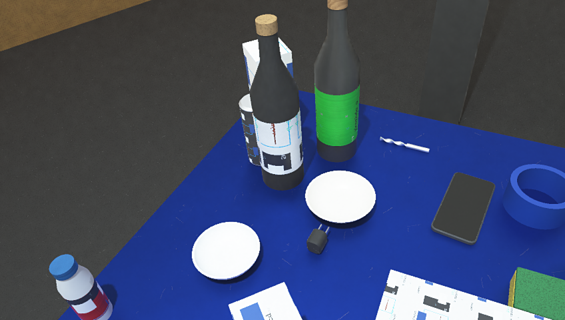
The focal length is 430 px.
Input: How far apart are the bottle at column 80, row 289 and the charger at column 317, row 240 in real space, point to point, in m? Digits only.
Output: 0.328
Input: The charger at column 317, row 240 — depth, in m? Digits only.
Output: 0.650
Input: From the camera's point of view, is the bottle at column 80, row 289 or the spot at column 406, row 128 farther away?
Output: spot at column 406, row 128
Input: How far is the spot at column 352, row 191 from where the picture was taken, in m? Digits only.
Output: 0.745
Input: How far is the phone at column 464, row 208 from where the picture was taken, in m? Digits only.
Output: 0.696
Input: Which is the more faraway one, the spot at column 368, row 121 or the spot at column 548, row 177?
Output: spot at column 368, row 121
Input: How far back from the lens is the spot at column 240, row 47, in m? Digits only.
Output: 2.678
Input: Depth reading at the spot at column 562, row 100, in m? Digits only.
Output: 2.043
